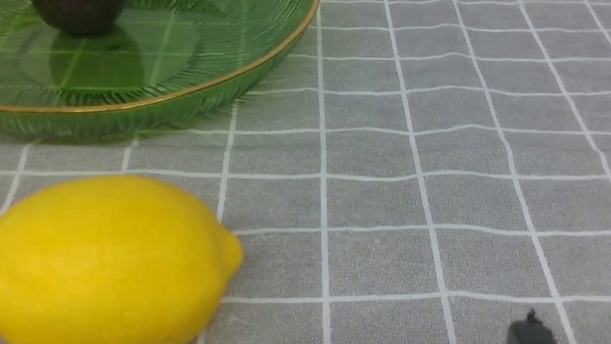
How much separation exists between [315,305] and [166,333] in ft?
0.21

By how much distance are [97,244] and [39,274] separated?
0.02 m

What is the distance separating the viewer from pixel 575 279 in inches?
10.91

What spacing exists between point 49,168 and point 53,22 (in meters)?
0.12

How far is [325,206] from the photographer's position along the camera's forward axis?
0.31m

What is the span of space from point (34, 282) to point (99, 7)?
23.0 cm

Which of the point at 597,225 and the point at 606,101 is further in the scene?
the point at 606,101

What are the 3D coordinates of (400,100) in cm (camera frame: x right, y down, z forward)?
(5.3, -4.0, 38.0)

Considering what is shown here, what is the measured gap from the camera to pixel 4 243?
22.2 centimetres

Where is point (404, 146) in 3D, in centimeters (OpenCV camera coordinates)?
(5.0, -1.3, 34.7)

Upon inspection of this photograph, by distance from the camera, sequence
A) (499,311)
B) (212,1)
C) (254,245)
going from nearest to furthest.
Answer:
(499,311), (254,245), (212,1)

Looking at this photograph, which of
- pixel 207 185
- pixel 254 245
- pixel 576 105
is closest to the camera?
pixel 254 245

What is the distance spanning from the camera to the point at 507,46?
1.402 feet

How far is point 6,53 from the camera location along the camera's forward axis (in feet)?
1.36

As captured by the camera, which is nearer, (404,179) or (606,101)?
(404,179)

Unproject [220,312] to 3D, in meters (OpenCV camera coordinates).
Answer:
(-0.033, 0.055, 0.265)

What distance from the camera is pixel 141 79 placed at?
0.40 metres

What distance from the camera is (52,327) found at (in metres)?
0.21

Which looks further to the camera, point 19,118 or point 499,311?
point 19,118

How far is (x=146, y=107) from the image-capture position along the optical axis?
1.050ft

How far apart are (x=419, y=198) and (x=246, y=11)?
0.20m

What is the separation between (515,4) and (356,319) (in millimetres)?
299

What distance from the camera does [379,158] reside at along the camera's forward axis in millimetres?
339
